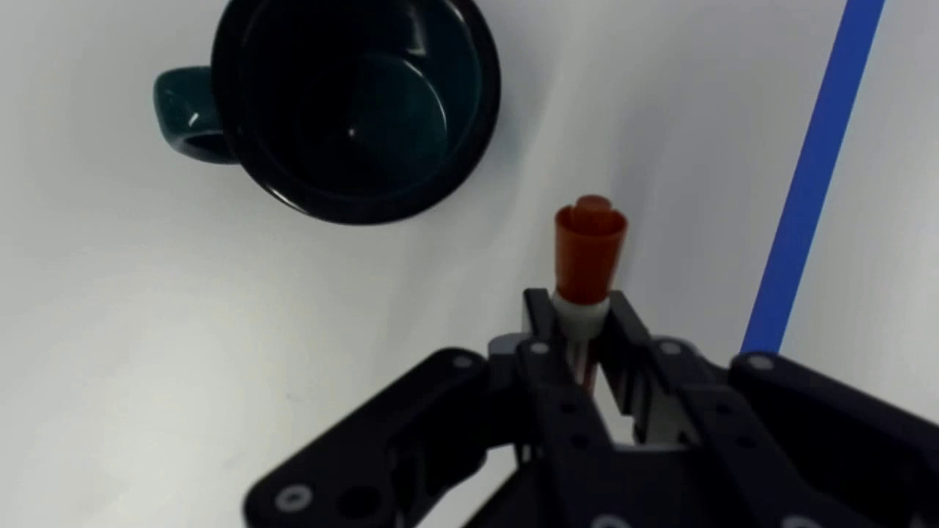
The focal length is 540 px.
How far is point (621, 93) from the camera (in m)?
0.301
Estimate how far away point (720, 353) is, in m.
0.311
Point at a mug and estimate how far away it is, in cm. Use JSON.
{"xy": [340, 100], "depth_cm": 26.1}
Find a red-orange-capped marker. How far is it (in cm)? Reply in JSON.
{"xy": [591, 224], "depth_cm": 14.1}
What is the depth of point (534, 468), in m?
0.091
